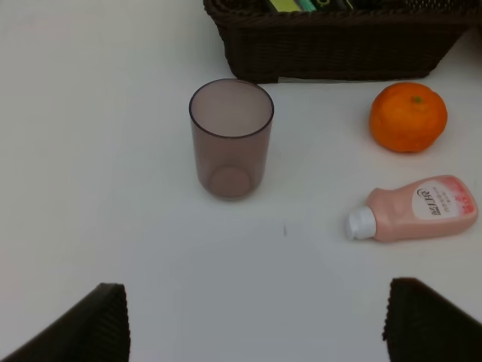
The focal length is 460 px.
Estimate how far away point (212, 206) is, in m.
0.440
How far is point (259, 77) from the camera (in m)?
0.530
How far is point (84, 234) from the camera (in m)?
0.421
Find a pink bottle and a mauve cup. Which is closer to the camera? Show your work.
Pink bottle: at (418, 217), depth ≈ 39.9 cm
Mauve cup: at (230, 137), depth ≈ 35.5 cm
Compare the depths: 35.5 < 39.9
Closer: mauve cup
